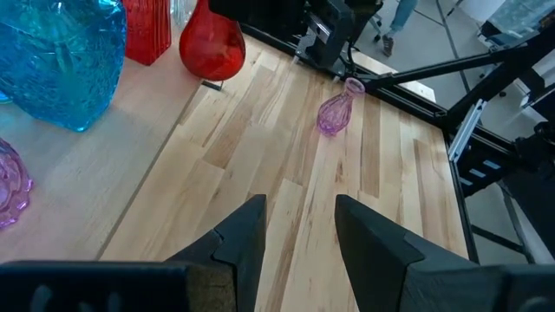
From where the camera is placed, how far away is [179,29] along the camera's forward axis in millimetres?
341

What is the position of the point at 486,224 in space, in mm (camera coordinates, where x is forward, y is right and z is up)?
(1994, 1483, -476)

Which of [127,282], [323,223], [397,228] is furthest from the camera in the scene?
[323,223]

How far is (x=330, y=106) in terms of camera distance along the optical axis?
516 millimetres

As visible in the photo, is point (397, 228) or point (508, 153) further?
point (508, 153)

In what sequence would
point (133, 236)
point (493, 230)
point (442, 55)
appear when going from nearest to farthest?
point (133, 236)
point (493, 230)
point (442, 55)

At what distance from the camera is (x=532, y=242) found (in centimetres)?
196.4

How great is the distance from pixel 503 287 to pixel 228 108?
491 mm

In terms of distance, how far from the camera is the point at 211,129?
1.507 feet

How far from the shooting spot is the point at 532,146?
720 mm

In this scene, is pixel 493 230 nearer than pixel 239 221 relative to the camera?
No

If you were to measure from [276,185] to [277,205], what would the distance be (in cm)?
3.4

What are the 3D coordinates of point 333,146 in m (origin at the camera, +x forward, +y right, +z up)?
(0.539, 0.104, 0.024)

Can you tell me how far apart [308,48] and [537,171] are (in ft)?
2.65

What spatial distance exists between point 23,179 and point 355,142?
506 mm

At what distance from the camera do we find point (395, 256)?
6.3cm

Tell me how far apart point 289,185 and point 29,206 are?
1.055ft

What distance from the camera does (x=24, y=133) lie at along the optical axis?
0.21m

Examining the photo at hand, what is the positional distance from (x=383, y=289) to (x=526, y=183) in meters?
2.81

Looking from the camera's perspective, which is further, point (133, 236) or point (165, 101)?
point (133, 236)

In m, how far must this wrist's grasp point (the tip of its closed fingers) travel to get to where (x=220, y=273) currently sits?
0.06

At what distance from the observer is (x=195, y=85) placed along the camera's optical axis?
0.30 m

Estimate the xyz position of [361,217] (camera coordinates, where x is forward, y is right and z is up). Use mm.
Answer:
(84, 24, -17)

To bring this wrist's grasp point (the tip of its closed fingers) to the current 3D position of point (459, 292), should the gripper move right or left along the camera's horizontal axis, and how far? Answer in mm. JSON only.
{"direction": "right", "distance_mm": 19}

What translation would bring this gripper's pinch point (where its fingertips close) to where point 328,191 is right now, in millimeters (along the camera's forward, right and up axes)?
(360, 71, -35)

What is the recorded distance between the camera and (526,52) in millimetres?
545

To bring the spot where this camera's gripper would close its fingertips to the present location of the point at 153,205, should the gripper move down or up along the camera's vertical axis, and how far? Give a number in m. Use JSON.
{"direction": "down", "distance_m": 0.041}
